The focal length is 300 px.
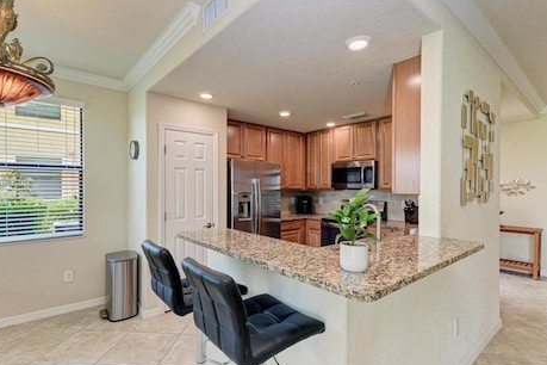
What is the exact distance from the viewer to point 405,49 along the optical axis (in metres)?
2.14

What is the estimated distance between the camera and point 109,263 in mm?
3062

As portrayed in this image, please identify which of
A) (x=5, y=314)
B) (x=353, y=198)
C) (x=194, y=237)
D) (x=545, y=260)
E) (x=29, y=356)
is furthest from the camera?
(x=545, y=260)

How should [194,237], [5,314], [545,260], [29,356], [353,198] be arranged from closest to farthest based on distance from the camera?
[353,198] → [194,237] → [29,356] → [5,314] → [545,260]

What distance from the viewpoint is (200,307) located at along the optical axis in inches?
52.2

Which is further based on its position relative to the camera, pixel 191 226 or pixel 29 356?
pixel 191 226

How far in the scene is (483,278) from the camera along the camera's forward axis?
254 centimetres

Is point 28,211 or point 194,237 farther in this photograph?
point 28,211

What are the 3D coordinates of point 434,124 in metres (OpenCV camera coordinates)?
(1.00, -0.36, 1.93)

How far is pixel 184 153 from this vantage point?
337cm

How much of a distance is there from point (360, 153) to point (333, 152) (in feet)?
1.60

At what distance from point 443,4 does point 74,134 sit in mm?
3562

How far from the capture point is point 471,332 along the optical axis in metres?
2.38

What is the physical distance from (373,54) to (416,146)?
724mm

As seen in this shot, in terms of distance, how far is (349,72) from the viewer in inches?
101

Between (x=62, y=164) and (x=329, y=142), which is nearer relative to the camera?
(x=62, y=164)

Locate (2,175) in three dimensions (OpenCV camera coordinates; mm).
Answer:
(-2657, -63, 2813)

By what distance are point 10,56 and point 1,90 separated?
195 mm

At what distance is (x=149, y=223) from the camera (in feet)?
10.1

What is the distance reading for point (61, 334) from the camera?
2.68 metres

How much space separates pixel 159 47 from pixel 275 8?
1408 millimetres

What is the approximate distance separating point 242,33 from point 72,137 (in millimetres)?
2472

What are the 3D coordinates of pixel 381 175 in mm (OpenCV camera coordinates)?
(1527, -90, 4359)
